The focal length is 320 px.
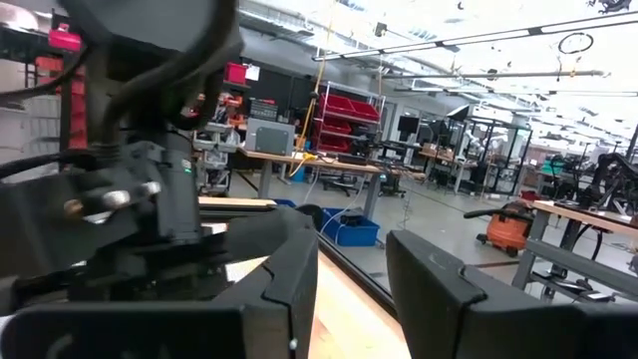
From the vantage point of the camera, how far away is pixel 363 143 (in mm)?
4208

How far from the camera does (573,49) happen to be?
418.3 cm

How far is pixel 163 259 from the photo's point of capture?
0.165 meters

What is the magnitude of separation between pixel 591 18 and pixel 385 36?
8.274 feet

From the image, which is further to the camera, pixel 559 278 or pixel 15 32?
pixel 15 32

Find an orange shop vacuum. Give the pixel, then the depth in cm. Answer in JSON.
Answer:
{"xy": [508, 221], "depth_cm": 357.1}

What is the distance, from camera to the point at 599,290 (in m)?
2.292

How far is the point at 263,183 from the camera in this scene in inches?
106.03

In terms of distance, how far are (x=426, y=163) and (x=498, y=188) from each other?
122.7cm

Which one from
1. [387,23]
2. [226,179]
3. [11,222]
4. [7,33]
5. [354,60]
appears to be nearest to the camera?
[11,222]

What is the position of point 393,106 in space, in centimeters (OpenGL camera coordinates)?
(121.9, 126.4, -543.7)

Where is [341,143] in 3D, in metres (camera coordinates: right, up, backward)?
(0.274, 0.516, -4.416)

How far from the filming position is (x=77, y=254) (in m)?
0.120

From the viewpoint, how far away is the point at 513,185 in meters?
5.075

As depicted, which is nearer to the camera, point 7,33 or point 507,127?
point 7,33

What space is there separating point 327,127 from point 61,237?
4350 millimetres

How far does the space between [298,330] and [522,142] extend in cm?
610.8

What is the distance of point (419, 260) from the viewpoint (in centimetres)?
7.7
